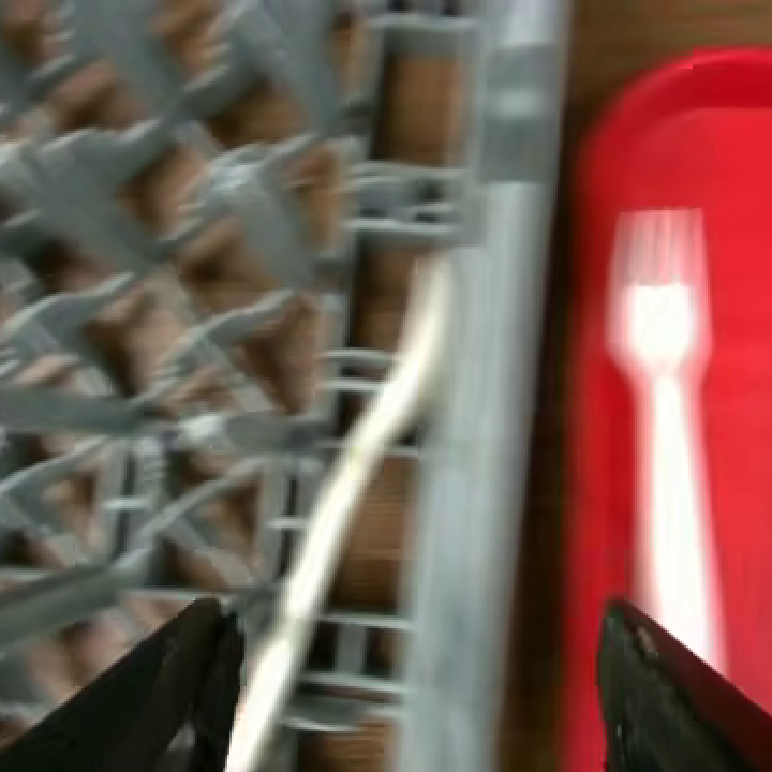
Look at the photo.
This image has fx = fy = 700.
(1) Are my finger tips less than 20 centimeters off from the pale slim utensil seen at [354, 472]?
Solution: Yes.
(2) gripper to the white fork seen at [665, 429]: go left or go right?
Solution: Looks like right.
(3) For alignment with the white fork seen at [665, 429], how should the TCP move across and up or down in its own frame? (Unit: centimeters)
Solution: Aligning the claw with the white fork seen at [665, 429] in the tool frame takes 7.9 centimeters to the right and 3.8 centimeters down.
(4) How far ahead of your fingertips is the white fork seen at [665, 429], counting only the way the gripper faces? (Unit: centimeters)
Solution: That'd be 12.3 centimeters.
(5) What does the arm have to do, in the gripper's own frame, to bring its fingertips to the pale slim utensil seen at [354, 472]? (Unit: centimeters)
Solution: Go 1.9 centimeters to the left, 4.4 centimeters down and 10.8 centimeters forward.
